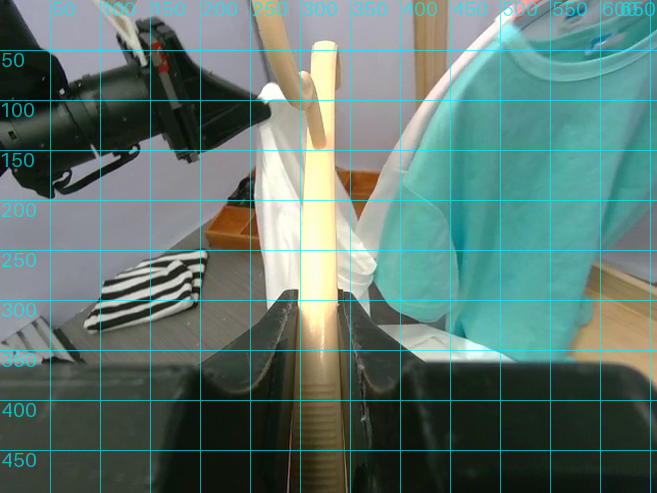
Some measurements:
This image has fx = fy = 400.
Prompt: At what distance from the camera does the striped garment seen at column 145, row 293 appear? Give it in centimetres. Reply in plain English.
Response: About 80.4 centimetres from the camera.

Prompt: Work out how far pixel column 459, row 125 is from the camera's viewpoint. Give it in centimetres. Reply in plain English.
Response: Its depth is about 32.2 centimetres.

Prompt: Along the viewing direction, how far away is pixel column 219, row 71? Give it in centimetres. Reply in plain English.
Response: The camera is 90.8 centimetres from pixel column 219, row 71.

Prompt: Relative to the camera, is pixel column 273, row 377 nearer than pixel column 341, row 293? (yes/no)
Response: yes

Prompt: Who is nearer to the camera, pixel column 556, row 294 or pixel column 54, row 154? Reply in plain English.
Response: I'd say pixel column 54, row 154.

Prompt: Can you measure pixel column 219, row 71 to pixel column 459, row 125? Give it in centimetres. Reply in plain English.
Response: About 74.5 centimetres, straight-line.

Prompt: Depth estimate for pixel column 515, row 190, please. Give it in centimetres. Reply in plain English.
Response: The camera is 40.1 centimetres from pixel column 515, row 190.

